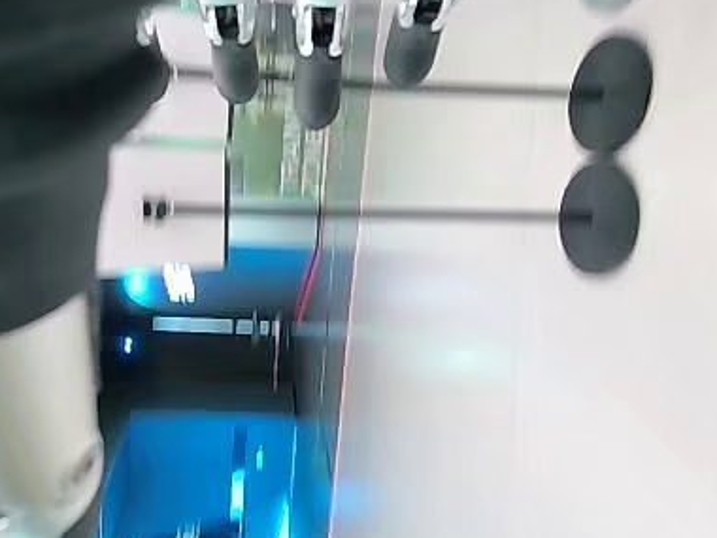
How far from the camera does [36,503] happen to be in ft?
0.408

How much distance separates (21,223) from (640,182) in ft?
3.346

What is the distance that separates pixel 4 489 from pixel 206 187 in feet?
2.986

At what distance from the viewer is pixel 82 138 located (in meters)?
0.062

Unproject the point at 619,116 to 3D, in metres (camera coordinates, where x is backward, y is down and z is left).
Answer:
(-1.009, -0.239, -0.393)

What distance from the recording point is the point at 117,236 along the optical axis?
3.147ft

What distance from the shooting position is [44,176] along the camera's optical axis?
6.5 centimetres

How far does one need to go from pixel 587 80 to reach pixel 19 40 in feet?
3.712

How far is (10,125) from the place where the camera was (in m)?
0.057

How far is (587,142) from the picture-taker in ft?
3.539

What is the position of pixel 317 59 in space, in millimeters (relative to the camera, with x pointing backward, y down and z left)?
(-178, -63, 12)

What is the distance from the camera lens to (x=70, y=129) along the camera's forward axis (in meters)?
0.061

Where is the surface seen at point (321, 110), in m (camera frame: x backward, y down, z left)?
(-0.201, -0.054, 0.012)

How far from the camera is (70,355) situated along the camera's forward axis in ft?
0.344

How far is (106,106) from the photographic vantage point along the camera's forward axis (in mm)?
63

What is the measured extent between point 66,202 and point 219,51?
101mm

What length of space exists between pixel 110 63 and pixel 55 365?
6.4 centimetres
